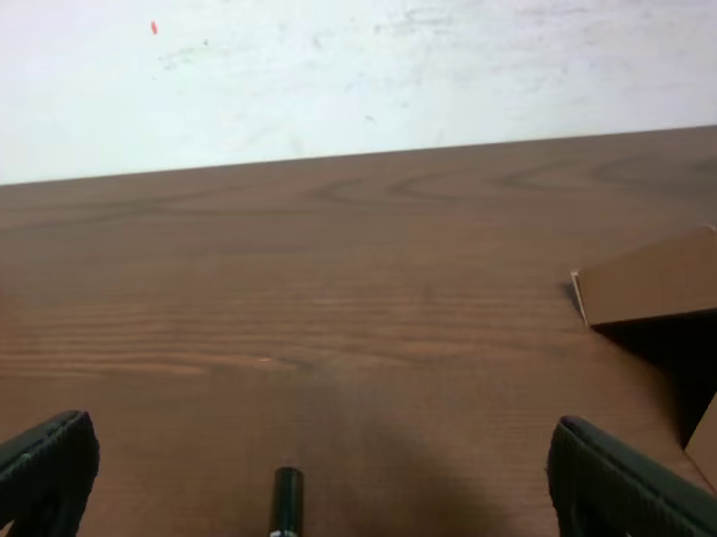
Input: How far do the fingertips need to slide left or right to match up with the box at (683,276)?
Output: right by 175 mm
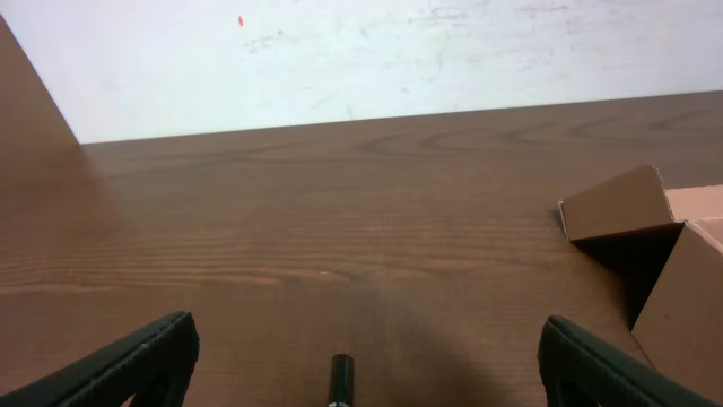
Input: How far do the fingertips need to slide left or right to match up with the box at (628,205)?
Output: right by 176 mm
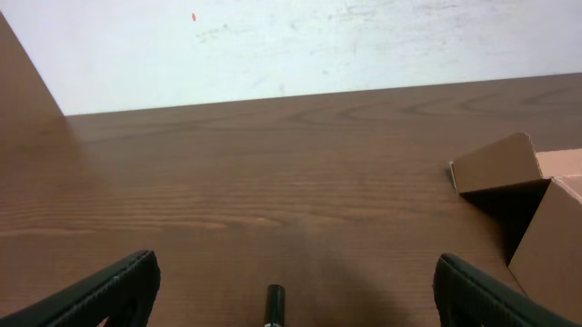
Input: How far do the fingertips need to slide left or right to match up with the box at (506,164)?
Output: right by 176 mm
